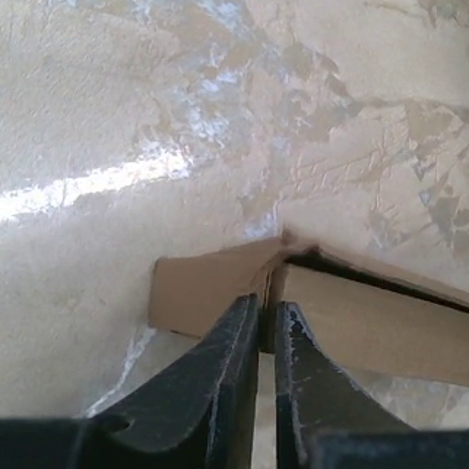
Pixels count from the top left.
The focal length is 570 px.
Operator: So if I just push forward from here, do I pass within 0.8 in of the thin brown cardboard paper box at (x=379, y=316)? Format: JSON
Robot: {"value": false}
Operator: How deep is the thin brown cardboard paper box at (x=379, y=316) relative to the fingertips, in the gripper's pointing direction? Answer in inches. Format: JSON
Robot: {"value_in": 0.3}
